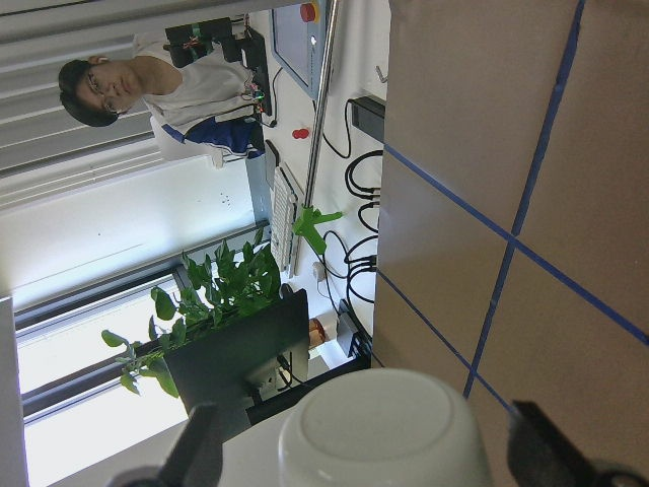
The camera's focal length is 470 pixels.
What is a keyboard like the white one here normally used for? Typing on a computer
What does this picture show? It shows a sideways view of an indoor workspace with a taped brown surface, cables, computer equipment, a plant and a seated person.
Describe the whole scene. The view is turned on its side and shows a brown surface marked with crossing lines of blue tape, next to a white area with black cables, a keyboard and a monitor. A person in a white top sits in the background, near window blinds and a leafy green plant. A rounded white object and dark, blurry parts that look like a gripper are close to the camera.
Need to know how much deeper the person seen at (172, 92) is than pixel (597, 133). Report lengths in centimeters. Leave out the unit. 109
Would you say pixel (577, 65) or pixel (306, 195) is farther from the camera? pixel (306, 195)
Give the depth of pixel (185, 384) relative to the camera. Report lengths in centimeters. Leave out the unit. 97
